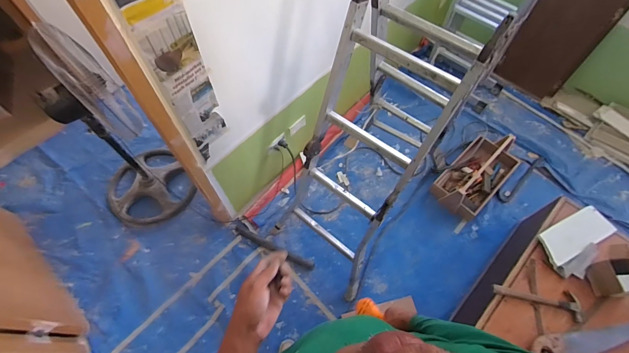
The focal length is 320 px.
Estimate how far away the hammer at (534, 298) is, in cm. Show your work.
Opposite edges: (493, 285), (583, 316)
Real size across the line of sight: about 35.6 cm
Size in the image = sqrt((583 - 493)^2 + (316 - 285)^2) = 95 px
Depth = focal length * real size / size in the image = 320 * 35.6 / 95 = 119.9 cm
